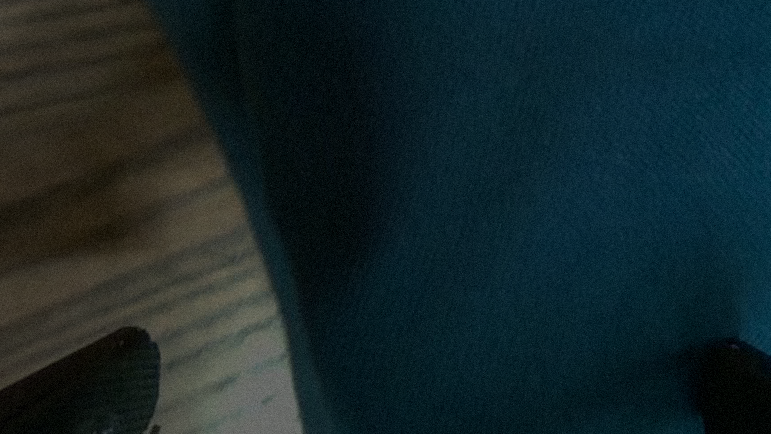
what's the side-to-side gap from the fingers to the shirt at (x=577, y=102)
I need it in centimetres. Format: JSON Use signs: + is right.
{"right_cm": 2.2}
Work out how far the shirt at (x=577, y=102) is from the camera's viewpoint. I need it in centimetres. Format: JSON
{"answer_cm": 8.7}
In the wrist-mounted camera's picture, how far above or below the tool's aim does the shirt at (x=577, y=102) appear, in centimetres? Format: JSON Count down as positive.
{"down_cm": -4.1}
